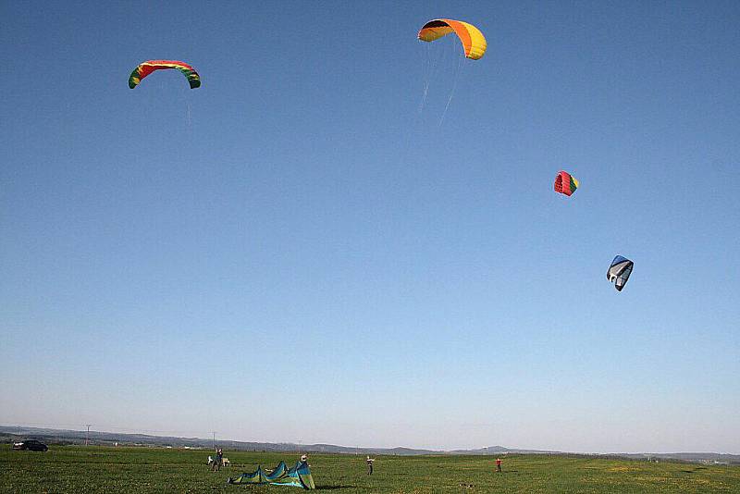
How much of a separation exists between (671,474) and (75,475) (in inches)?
2016

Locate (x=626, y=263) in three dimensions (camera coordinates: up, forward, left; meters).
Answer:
(-1.06, 40.38, -16.87)

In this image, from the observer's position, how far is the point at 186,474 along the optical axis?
44.2 metres

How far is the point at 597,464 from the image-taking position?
7462cm

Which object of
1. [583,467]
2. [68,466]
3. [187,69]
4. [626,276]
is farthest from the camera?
[583,467]

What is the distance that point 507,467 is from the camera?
224ft

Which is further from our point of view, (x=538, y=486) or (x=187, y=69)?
(x=538, y=486)

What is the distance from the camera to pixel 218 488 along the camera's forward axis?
105 feet

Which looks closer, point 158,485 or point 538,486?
point 158,485

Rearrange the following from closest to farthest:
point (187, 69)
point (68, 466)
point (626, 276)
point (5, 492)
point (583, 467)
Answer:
point (5, 492) < point (187, 69) < point (626, 276) < point (68, 466) < point (583, 467)

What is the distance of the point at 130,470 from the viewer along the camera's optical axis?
153ft

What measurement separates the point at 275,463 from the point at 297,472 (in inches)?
1825

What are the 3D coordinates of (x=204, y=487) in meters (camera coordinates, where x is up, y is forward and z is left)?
(-12.75, 32.50, 8.74)

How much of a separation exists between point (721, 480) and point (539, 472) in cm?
1531

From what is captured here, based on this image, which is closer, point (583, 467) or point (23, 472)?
point (23, 472)

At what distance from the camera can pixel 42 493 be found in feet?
87.1

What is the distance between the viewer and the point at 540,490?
3697 centimetres

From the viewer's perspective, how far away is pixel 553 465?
7256cm

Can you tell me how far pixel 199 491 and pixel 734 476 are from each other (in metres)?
49.8

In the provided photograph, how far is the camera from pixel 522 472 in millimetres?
58750

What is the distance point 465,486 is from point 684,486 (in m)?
16.1

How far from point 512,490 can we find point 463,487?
3.45m

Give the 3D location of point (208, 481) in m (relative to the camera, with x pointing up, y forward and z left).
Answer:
(-14.14, 37.03, 9.73)
